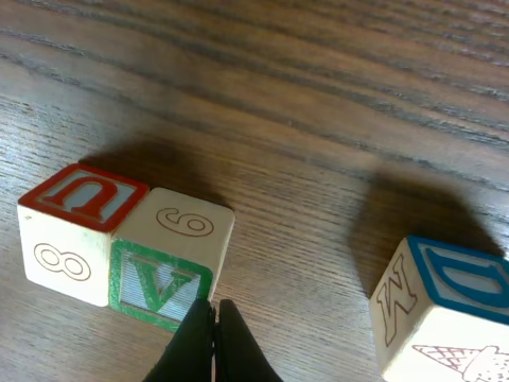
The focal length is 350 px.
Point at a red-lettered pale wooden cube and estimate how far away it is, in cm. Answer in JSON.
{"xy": [72, 211], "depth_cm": 9.6}
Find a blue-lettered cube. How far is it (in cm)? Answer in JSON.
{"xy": [463, 322], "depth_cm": 7.7}
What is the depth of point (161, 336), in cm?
15.5
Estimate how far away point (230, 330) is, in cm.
7.3
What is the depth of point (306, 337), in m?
0.132
